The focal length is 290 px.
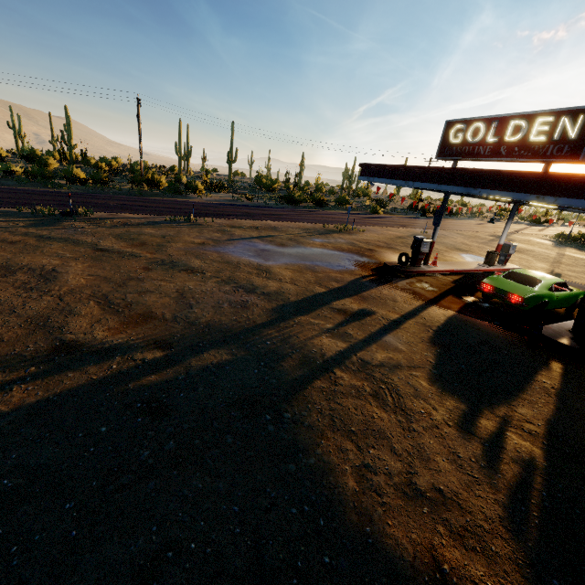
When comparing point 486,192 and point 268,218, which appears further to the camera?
point 268,218

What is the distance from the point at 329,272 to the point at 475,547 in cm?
1030

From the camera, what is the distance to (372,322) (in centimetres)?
894

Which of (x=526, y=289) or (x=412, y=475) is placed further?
(x=526, y=289)

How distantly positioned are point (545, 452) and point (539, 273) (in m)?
9.30

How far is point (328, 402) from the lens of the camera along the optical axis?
556cm

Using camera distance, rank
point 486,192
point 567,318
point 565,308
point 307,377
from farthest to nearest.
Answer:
point 565,308, point 567,318, point 486,192, point 307,377

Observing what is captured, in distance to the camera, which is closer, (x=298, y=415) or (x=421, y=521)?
(x=421, y=521)

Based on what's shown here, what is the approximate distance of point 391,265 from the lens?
49.3ft

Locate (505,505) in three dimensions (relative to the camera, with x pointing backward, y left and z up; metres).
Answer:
(-4.05, -2.95, -2.96)

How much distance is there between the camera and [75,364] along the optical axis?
5.72m

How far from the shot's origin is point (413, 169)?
1188 centimetres

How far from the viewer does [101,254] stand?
37.7 ft

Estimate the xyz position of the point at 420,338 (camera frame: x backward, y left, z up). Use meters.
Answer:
(-8.41, -3.66, -1.33)

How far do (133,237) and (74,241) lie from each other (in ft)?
7.86

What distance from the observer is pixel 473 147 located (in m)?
11.8

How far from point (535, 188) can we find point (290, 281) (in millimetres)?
8029

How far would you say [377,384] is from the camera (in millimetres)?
6246

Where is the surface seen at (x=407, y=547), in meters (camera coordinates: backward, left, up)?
(-3.48, -1.36, -3.03)

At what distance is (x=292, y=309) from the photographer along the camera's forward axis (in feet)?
29.7

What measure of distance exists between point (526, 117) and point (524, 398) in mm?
9638

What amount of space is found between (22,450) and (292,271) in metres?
9.71

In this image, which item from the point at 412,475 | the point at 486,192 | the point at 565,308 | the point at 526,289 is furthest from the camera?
the point at 565,308
